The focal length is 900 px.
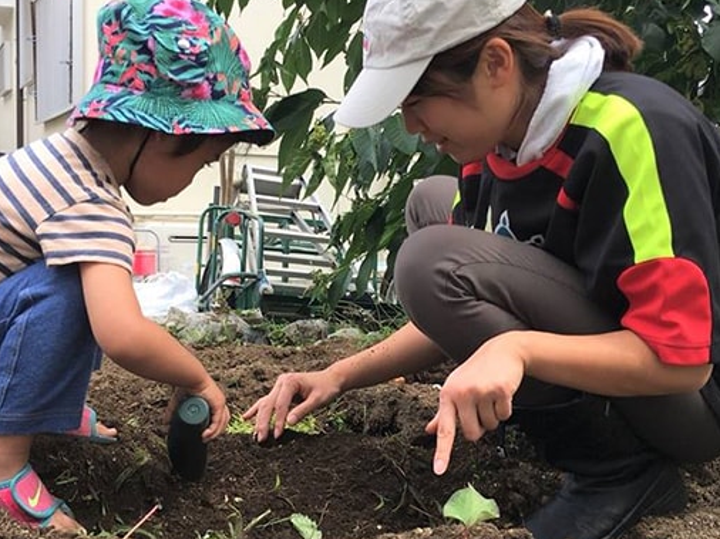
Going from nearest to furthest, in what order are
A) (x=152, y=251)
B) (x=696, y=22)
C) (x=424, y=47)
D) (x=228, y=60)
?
(x=424, y=47) → (x=228, y=60) → (x=696, y=22) → (x=152, y=251)

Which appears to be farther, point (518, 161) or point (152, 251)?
point (152, 251)

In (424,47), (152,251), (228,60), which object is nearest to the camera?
(424,47)

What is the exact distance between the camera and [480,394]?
1.16 metres

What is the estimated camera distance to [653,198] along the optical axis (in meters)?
1.30

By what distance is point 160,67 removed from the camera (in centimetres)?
159

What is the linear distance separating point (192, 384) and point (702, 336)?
865mm

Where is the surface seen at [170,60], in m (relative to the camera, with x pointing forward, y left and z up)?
(1.59, 0.33, 0.37)

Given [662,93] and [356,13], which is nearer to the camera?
[662,93]

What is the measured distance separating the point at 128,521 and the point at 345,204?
17.6 feet

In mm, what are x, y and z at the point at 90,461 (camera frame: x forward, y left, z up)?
(1796, 541, -385)

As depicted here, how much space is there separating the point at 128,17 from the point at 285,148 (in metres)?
0.77

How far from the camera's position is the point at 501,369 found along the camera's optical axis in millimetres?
1195

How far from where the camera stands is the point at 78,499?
5.69 feet

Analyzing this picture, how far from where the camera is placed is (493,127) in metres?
1.48

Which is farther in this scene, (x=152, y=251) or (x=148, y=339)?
(x=152, y=251)

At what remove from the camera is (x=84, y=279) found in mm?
1483

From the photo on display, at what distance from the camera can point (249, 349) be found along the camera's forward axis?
3.21m

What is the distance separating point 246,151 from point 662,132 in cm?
559

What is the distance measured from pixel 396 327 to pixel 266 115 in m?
1.68

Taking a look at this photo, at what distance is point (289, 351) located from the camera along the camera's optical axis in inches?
122

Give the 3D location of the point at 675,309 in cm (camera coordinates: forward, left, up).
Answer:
(129, -45, -6)

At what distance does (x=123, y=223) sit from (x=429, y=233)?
1.73 ft
